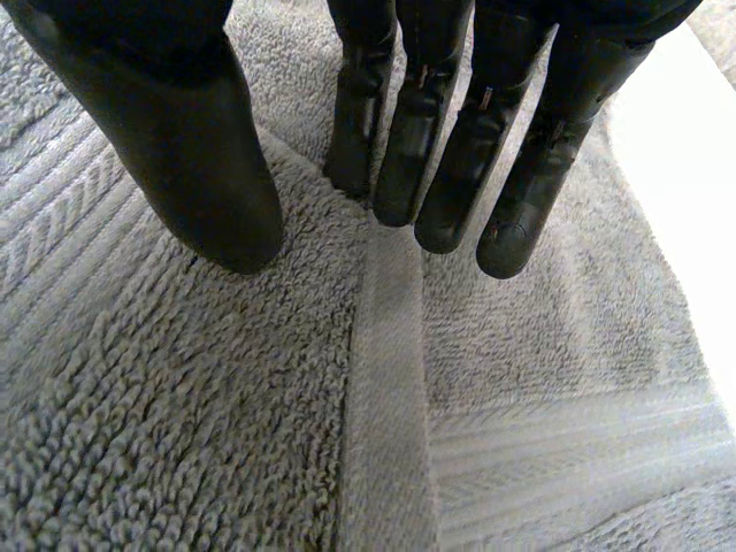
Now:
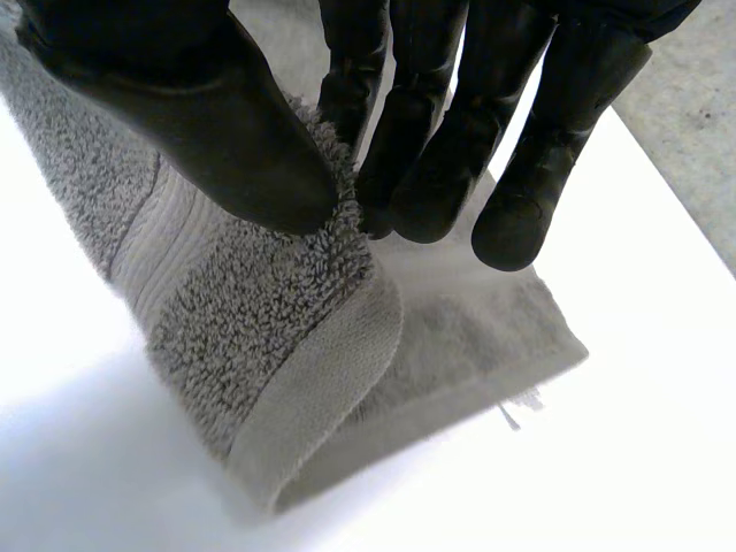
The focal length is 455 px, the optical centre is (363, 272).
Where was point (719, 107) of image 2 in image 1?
out of view
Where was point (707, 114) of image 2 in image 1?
out of view
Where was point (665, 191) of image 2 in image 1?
out of view
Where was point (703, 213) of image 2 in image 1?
out of view
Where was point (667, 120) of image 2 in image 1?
out of view
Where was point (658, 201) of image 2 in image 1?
out of view
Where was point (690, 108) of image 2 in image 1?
out of view
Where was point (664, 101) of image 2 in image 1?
out of view
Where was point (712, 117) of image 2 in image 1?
out of view
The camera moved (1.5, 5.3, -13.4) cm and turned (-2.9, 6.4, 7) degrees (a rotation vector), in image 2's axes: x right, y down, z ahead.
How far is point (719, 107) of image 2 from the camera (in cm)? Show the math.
Same point in image 1: out of view, so can't triangulate
Estimated depth ≈ 54.7 cm
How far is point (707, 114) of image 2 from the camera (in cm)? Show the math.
Same point in image 1: out of view, so can't triangulate
Estimated depth ≈ 55.6 cm
